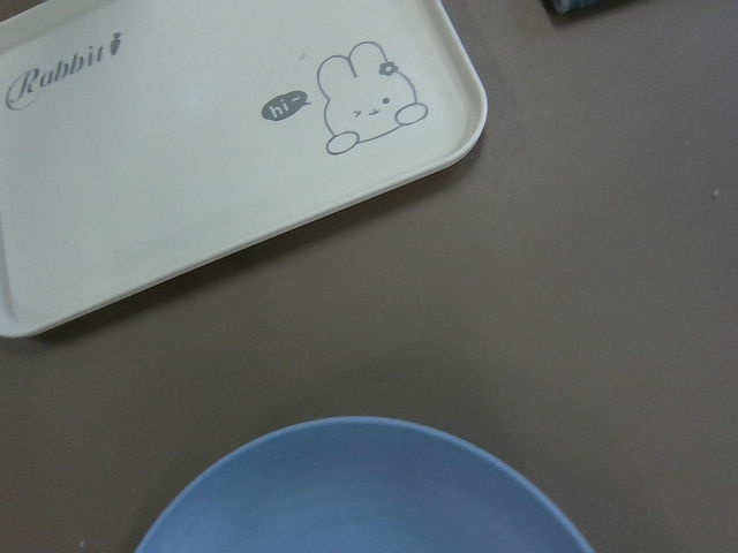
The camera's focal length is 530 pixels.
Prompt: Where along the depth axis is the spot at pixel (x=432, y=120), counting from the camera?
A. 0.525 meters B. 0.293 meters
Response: B

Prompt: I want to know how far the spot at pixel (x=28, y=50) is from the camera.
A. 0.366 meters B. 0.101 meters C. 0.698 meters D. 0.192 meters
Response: A

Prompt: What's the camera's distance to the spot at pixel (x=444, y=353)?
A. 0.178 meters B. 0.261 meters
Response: B

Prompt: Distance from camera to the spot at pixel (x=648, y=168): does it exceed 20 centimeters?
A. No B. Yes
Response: B

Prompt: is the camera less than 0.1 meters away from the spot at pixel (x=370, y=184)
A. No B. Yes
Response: A

